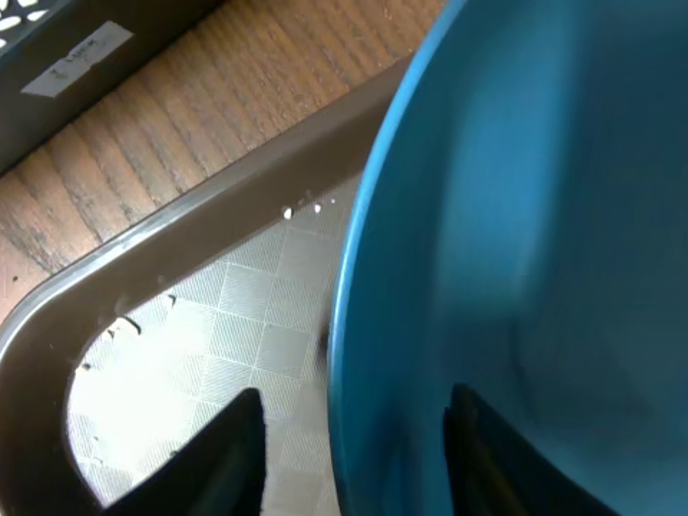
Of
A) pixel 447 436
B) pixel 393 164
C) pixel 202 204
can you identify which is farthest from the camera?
pixel 202 204

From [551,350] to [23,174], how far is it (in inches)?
5.40

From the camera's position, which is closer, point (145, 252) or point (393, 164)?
point (393, 164)

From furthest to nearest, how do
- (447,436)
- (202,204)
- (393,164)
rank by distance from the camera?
1. (202,204)
2. (447,436)
3. (393,164)

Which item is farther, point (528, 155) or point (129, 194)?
point (129, 194)

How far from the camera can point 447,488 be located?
0.312ft

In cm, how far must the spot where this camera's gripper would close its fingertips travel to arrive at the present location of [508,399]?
4.0

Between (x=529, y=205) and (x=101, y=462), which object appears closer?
(x=529, y=205)

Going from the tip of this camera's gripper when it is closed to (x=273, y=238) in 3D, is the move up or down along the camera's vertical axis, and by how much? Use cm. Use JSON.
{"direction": "up", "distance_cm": 3.9}

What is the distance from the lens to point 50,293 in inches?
4.43

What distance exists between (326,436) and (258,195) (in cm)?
6.5

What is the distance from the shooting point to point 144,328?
121mm

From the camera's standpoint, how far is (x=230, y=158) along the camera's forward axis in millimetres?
116

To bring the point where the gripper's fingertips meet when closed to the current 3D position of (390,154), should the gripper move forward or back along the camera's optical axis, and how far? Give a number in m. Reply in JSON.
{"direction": "back", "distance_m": 0.026}

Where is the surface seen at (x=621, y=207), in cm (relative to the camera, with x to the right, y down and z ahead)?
(6.3, -1.2, 10.5)

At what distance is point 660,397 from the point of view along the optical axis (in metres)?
0.110

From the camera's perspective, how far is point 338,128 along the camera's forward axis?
113mm

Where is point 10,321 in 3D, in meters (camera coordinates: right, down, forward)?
(-0.080, 0.015, 0.111)

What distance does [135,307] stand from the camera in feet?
0.395

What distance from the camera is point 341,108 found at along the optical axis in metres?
0.114

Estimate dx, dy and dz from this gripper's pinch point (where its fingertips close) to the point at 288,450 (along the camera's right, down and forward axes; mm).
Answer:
(-15, 17, 28)

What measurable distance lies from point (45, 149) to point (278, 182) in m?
0.060

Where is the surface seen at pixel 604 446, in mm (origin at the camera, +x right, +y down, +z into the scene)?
(63, 45, 111)

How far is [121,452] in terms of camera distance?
0.409ft

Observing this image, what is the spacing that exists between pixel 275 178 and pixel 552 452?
94mm

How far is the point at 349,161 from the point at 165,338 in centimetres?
6.6

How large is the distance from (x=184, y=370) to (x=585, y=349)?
100 mm
